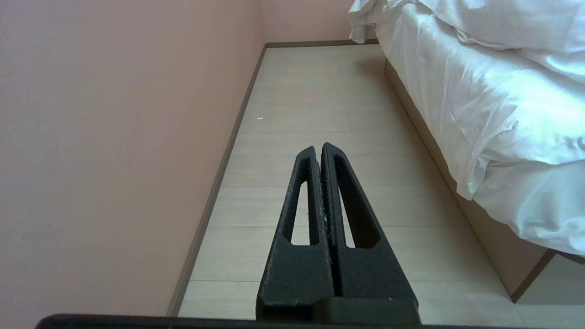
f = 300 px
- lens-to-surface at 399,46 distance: 115.8cm
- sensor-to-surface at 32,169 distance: 38.4cm
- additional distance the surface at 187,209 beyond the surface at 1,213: 52.3cm
